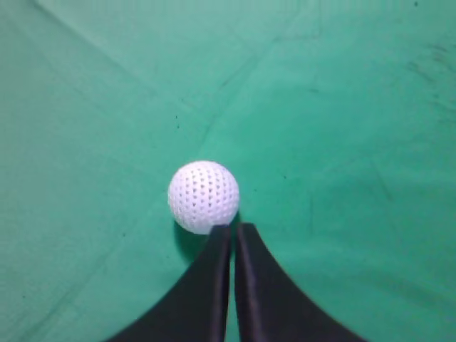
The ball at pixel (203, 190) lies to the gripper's left.
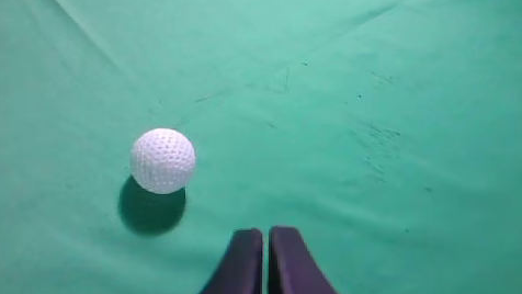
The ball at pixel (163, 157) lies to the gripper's left.
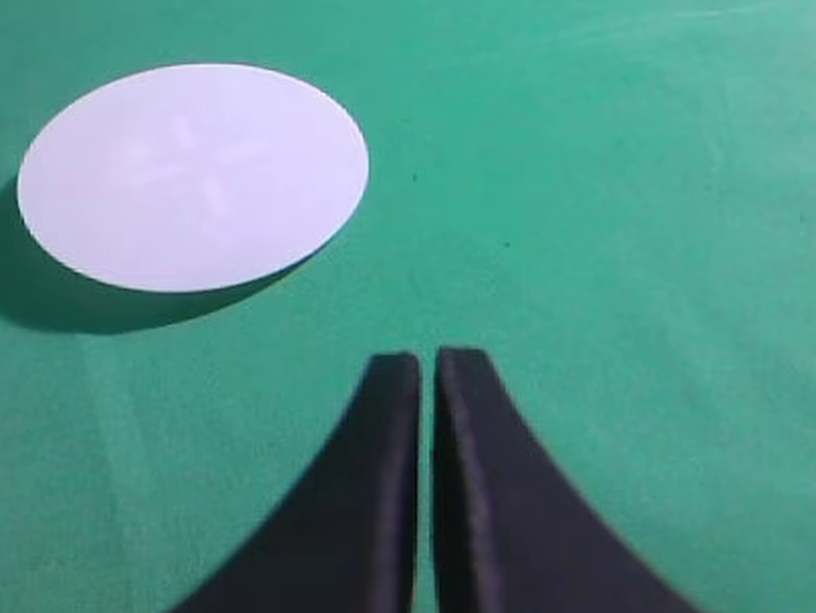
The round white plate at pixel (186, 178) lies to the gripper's left.
